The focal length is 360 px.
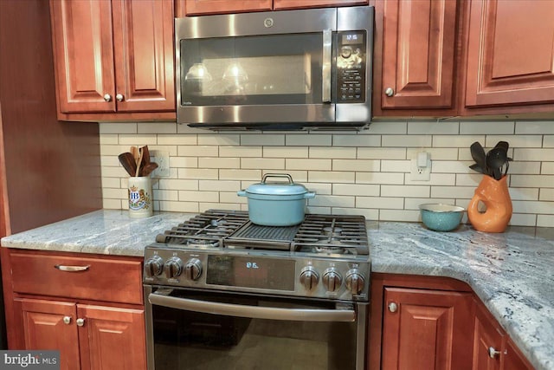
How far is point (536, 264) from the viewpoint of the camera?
1.15 meters

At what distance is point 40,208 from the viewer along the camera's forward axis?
5.35 ft

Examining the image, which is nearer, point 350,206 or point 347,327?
point 347,327

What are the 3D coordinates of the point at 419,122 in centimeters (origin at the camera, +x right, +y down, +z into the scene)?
(67, -29, 169)

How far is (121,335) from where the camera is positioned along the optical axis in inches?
54.5

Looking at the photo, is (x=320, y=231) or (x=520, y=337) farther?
(x=320, y=231)

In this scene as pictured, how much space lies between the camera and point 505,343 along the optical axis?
0.89m

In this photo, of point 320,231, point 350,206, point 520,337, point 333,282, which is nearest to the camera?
point 520,337

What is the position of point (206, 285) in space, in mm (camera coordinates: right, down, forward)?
(-247, 351, 1248)

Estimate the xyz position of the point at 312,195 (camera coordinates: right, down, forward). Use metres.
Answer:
(0.15, 0.04, 1.53)

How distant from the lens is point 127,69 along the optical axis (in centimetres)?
160

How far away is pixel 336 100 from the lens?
1.40m

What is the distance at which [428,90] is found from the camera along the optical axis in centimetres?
139

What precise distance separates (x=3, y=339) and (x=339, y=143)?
171cm

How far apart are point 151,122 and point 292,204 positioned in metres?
0.96

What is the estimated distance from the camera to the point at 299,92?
4.62ft

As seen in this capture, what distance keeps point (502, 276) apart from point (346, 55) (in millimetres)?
917

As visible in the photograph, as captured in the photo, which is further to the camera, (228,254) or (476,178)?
(476,178)

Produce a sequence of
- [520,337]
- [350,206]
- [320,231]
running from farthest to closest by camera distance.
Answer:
1. [350,206]
2. [320,231]
3. [520,337]

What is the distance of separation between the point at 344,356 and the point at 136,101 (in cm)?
135

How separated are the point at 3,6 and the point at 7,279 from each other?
1108 millimetres

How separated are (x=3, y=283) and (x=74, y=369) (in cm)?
47

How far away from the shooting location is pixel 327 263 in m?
1.17
